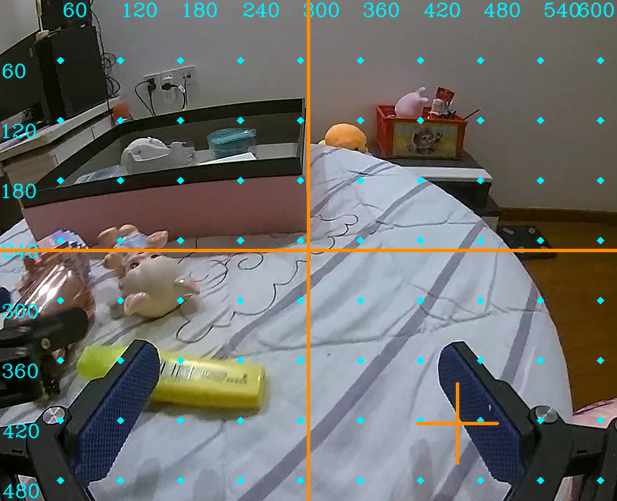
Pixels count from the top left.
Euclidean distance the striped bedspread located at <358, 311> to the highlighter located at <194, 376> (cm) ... 9.2
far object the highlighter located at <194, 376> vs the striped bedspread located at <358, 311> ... striped bedspread
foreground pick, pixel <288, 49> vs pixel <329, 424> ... pixel <329, 424>
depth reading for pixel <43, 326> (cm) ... 12.5
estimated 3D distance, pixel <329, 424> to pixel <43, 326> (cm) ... 14.6
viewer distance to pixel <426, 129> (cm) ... 111.3
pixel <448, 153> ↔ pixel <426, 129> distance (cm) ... 13.2
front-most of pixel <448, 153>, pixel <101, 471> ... pixel <101, 471>
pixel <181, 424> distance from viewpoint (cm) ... 12.9
